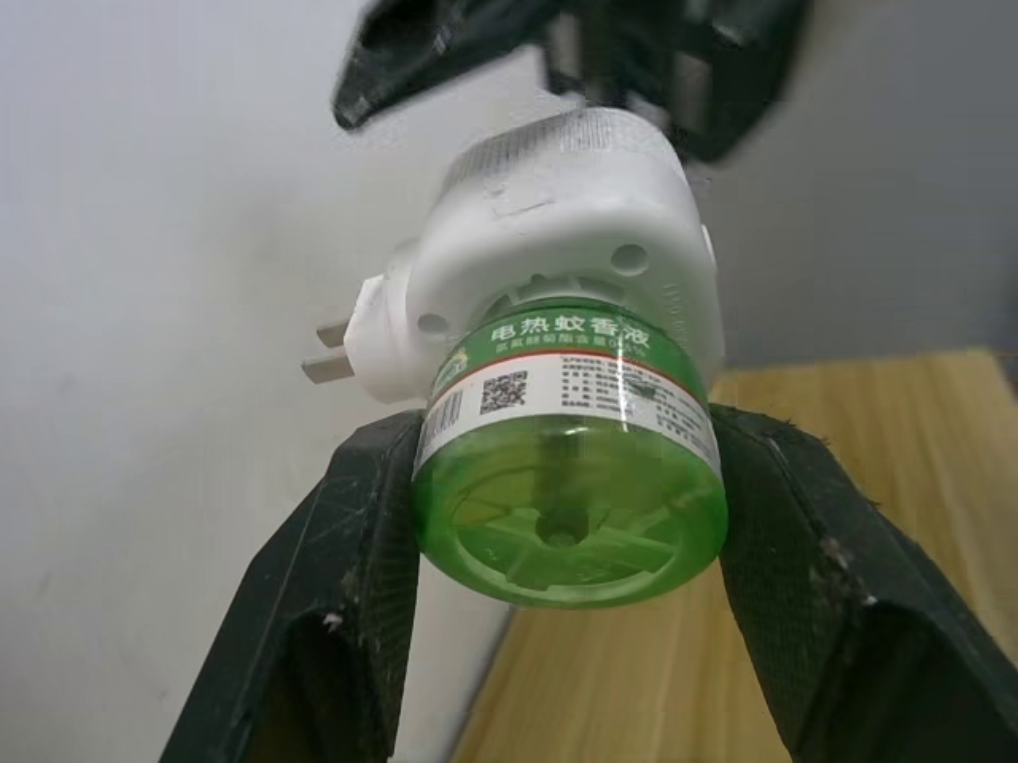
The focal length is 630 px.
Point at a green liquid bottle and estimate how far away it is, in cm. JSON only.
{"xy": [567, 476], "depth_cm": 7.3}
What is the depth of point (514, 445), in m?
0.071
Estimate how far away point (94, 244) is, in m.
0.194
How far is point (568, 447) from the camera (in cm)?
7.0
